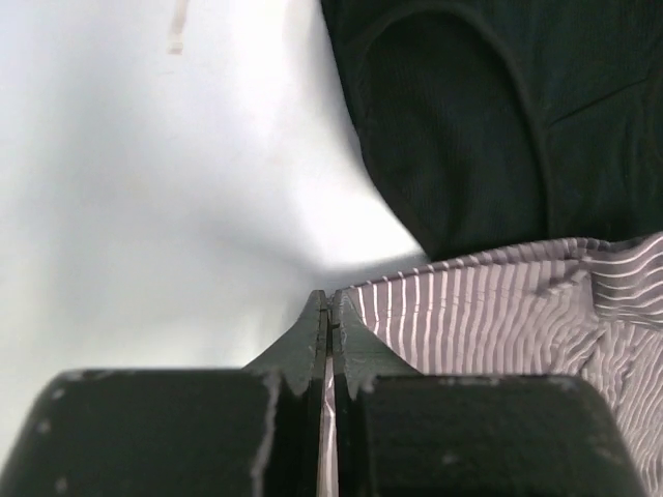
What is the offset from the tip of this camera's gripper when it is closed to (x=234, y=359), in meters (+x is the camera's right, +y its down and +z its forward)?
(-0.037, 0.024, 0.006)

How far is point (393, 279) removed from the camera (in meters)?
0.162

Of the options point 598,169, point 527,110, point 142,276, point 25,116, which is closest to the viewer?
point 25,116

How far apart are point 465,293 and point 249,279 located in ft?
0.300

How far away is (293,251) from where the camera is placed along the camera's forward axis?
0.499ft

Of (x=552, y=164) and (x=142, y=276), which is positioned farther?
(x=552, y=164)

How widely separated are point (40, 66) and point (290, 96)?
0.071m

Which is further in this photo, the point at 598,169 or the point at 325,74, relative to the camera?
the point at 598,169

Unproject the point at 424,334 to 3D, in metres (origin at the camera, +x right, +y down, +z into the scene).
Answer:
(0.038, 0.036, 0.174)

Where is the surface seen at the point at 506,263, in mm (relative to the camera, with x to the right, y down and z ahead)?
(75, 5, 176)

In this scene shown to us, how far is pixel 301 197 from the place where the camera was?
0.147m

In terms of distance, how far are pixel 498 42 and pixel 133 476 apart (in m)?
0.167

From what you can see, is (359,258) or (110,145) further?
(359,258)

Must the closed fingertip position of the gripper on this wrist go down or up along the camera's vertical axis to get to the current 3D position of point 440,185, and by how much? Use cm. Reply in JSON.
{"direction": "up", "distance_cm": 4.4}

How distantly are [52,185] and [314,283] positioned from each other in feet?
0.299

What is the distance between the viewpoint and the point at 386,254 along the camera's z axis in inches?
6.57

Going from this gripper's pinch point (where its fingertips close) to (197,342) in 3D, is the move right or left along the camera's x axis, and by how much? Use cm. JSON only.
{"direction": "left", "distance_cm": 4.9}

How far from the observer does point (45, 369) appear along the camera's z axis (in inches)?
5.17

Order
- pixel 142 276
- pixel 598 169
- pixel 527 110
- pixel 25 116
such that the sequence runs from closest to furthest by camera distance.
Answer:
pixel 25 116
pixel 142 276
pixel 527 110
pixel 598 169

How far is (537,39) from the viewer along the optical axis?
0.157 metres

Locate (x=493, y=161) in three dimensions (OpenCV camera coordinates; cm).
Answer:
(6.4, -3.7, 16.4)

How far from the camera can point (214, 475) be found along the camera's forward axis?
0.030 m

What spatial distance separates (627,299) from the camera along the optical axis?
19.3 centimetres

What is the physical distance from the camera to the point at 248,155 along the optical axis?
137 millimetres

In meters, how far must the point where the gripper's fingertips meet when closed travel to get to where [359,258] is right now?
0.023
